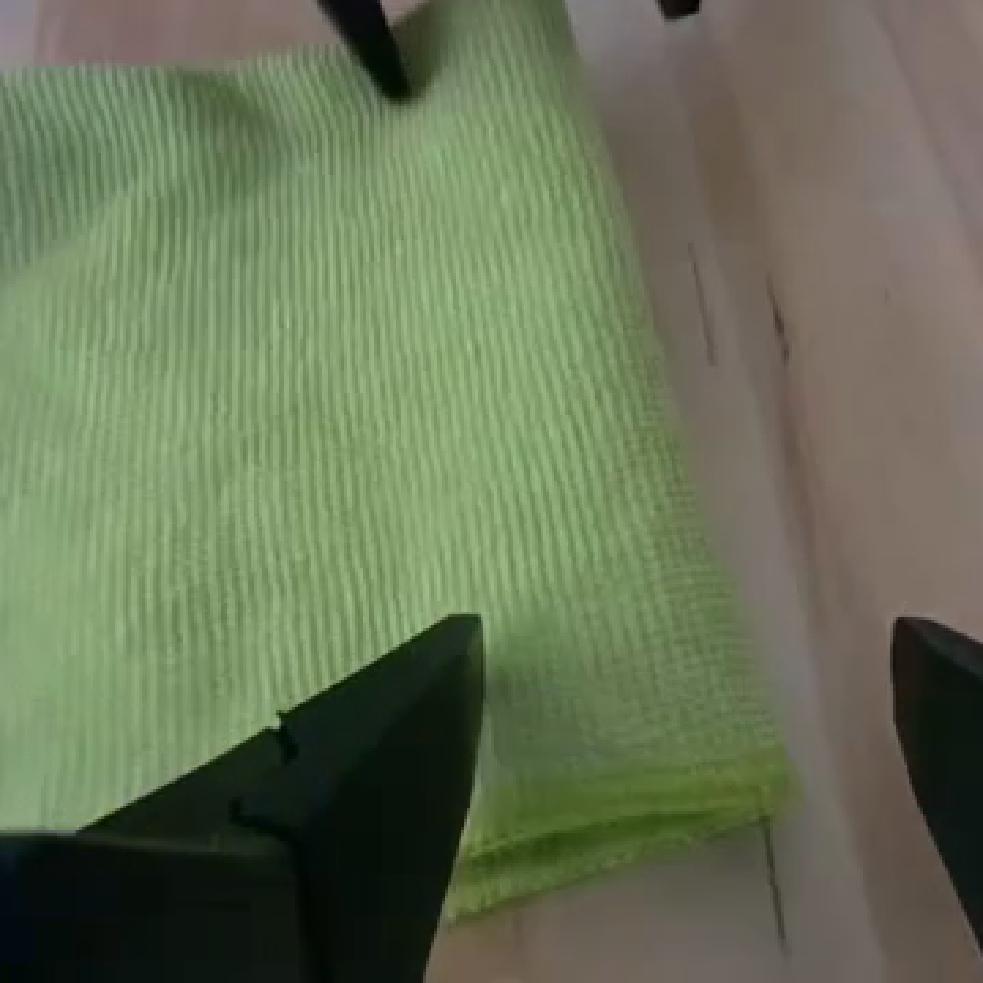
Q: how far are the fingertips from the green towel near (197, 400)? About 82 mm from the green towel near (197, 400).
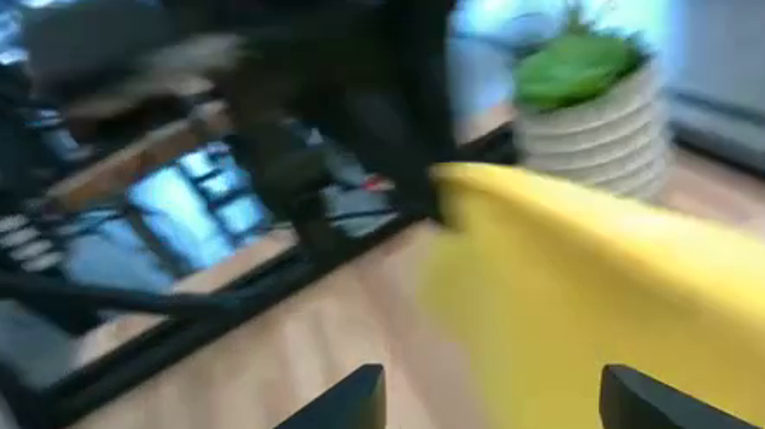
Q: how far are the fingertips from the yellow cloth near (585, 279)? About 69 mm from the yellow cloth near (585, 279).
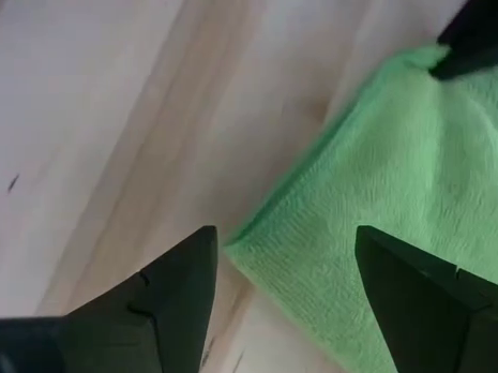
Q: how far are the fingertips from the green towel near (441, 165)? About 94 mm from the green towel near (441, 165).
